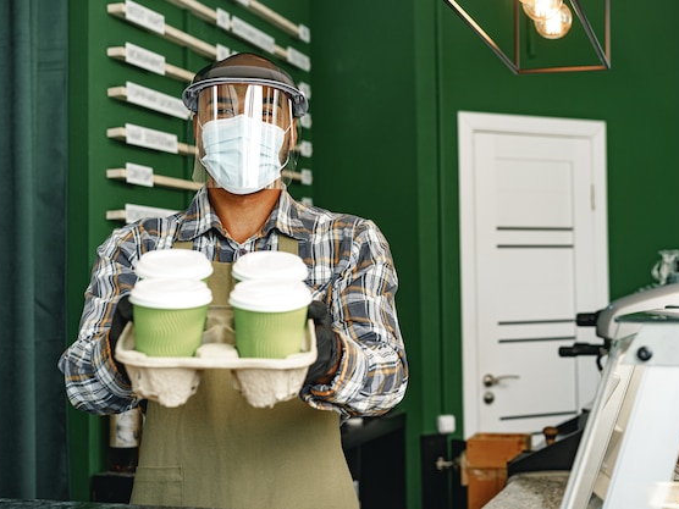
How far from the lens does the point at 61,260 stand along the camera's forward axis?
2835mm

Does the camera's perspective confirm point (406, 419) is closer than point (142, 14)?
No

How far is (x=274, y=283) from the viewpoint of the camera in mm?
1224

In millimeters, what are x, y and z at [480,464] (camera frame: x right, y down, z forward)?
(468, 697, 2976)

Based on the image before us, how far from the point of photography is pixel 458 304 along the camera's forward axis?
433 centimetres

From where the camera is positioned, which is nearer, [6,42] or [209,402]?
[209,402]

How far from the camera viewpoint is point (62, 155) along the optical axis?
2.84m

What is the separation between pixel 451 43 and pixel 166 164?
176cm

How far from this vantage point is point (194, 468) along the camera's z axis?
1658 mm

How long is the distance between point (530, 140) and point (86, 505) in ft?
11.6

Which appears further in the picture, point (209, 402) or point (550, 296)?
point (550, 296)

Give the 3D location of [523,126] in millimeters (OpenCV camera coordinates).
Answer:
(917, -640, 4472)

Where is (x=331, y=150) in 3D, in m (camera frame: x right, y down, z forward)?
(-0.04, -0.51, 4.43)

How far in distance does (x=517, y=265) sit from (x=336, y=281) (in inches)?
116

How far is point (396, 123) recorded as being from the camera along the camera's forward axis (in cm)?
426

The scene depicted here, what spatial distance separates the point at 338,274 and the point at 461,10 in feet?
3.24

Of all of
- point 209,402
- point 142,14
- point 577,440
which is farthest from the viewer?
point 142,14

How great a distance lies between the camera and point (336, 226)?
170 cm

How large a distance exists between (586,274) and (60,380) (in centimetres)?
277

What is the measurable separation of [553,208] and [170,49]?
84.1 inches

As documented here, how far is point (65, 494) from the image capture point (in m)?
2.79

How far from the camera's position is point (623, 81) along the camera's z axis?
185 inches

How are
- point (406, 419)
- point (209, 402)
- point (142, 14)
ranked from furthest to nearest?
point (406, 419)
point (142, 14)
point (209, 402)
